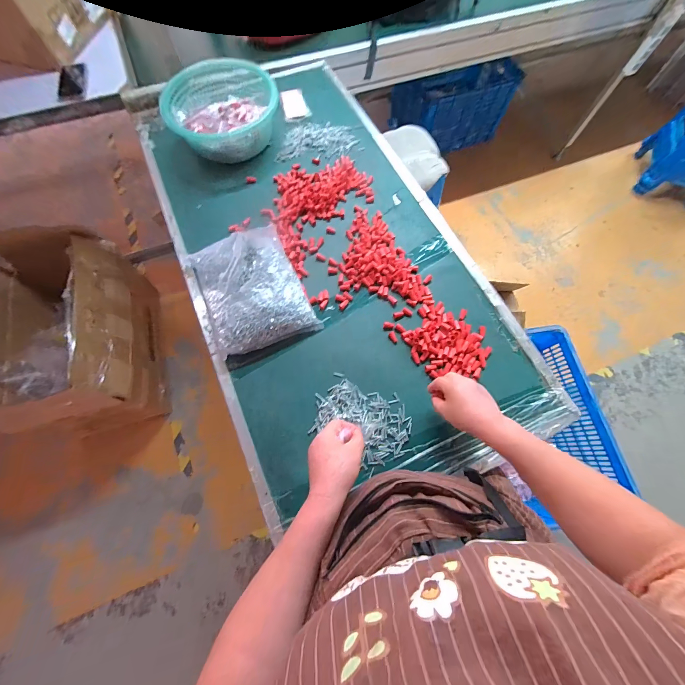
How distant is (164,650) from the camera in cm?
101.8

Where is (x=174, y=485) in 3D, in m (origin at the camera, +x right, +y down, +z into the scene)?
(-0.665, 0.568, 1.192)

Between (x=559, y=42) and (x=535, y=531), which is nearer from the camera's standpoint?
(x=535, y=531)

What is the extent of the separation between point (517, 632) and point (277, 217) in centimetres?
76.4

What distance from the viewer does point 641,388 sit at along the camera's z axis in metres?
1.389

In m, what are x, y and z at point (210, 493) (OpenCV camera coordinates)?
(-0.527, 0.602, 1.203)

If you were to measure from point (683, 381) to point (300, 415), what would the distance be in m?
1.917

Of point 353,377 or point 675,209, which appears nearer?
point 353,377

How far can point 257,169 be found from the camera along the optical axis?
0.780m

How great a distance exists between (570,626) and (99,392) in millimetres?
1143

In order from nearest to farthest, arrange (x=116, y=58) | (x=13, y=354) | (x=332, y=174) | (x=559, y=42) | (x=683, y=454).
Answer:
(x=332, y=174), (x=116, y=58), (x=13, y=354), (x=683, y=454), (x=559, y=42)

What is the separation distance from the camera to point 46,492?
42.70 inches

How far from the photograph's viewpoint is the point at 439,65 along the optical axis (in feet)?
4.986

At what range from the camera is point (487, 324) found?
64.7 cm

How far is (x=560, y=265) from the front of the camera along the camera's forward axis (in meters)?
1.605

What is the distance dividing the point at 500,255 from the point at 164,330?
1800mm

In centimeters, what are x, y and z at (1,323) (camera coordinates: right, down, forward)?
(-122.4, -6.7, 108.0)

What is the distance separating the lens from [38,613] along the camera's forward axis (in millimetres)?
1081

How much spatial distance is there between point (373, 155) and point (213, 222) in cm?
45.0

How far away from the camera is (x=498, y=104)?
1.719 meters

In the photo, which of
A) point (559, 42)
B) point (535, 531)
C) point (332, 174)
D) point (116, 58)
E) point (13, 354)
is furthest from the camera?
point (559, 42)

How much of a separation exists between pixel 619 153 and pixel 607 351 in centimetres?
115.6

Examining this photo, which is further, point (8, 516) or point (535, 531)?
point (8, 516)
